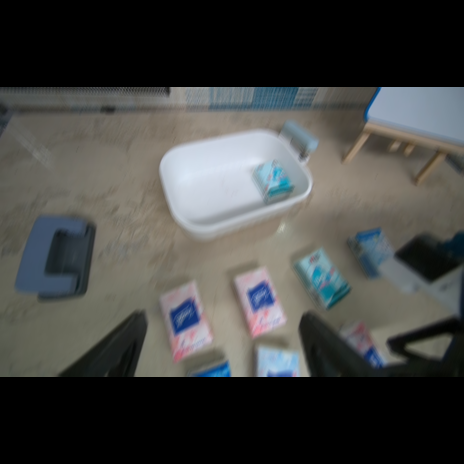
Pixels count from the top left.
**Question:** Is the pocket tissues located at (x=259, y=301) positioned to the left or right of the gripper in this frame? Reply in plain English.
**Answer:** To bring the tool in line with the pocket tissues located at (x=259, y=301), nudge it right.

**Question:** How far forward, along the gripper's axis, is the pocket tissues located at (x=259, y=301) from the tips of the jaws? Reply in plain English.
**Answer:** The forward offset of the pocket tissues located at (x=259, y=301) from the gripper's fingertips along the gripper's pointing direction is 9.1 cm.

